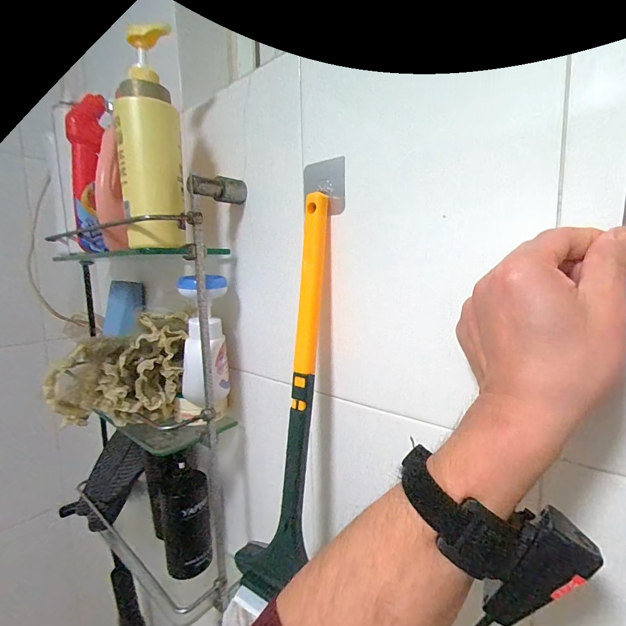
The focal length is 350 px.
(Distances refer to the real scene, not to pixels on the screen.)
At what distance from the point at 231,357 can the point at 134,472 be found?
0.324m

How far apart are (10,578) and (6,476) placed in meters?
0.287

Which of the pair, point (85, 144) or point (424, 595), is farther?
point (85, 144)

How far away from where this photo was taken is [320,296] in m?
0.391

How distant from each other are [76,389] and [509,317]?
54.8 centimetres

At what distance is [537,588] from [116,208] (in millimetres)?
588

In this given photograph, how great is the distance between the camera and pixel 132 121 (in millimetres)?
408

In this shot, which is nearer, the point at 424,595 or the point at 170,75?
the point at 424,595

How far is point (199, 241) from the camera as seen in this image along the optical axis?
1.452 feet

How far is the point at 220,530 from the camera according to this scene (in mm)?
559

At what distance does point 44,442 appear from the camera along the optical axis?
2.813ft

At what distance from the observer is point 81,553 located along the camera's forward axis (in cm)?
99.8

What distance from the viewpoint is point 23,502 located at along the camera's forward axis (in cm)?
83.5

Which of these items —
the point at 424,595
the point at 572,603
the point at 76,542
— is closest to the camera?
the point at 424,595

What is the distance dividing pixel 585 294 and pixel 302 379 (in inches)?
10.10

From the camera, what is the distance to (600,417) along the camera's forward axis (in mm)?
258

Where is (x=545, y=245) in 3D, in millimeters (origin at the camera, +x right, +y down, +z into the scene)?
(146, -42, 221)

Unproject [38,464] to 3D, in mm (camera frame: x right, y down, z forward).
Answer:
(-670, 370, 858)

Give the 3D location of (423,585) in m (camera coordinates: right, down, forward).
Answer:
(0.060, 0.148, 0.191)

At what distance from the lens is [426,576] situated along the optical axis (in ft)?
0.628

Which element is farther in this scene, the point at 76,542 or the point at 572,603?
the point at 76,542

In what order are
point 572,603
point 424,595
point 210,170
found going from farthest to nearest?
point 210,170 > point 572,603 > point 424,595

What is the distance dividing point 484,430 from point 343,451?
265 mm
